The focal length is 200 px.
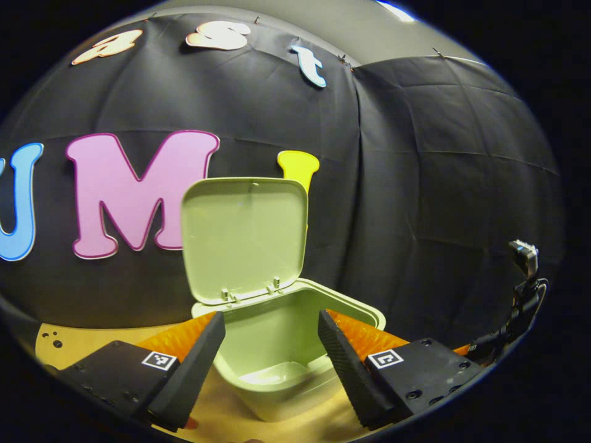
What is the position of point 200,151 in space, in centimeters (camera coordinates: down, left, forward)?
(-18.6, 21.2, 38.8)

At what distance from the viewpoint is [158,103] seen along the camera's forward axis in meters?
0.29

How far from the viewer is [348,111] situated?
570 mm

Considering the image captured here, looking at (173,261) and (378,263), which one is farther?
(378,263)

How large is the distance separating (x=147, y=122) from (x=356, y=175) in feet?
2.00

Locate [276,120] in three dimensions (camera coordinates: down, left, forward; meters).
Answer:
(-0.309, 0.040, 0.464)

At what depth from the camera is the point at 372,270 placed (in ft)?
1.94

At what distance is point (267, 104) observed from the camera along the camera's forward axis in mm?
452

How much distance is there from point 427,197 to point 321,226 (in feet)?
1.55

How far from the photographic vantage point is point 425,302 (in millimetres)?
665

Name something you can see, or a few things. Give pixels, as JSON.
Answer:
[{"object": "cable", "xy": [543, 287]}]

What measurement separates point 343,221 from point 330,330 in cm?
50.1

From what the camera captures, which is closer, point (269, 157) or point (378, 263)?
point (269, 157)

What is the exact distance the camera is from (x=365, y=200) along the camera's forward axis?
575mm

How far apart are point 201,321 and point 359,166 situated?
0.63 m

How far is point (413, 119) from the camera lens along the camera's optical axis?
62.2 cm

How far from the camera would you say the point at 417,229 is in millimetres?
642
